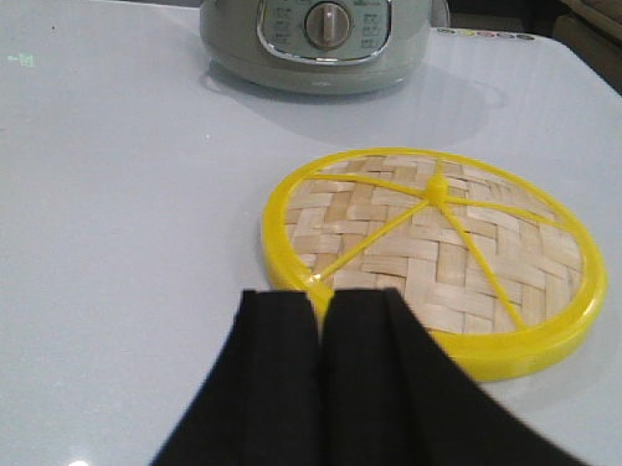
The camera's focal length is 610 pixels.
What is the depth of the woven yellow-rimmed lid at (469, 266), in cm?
37.9
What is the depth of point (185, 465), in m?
0.069
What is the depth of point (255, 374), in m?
0.089
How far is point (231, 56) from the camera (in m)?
0.596
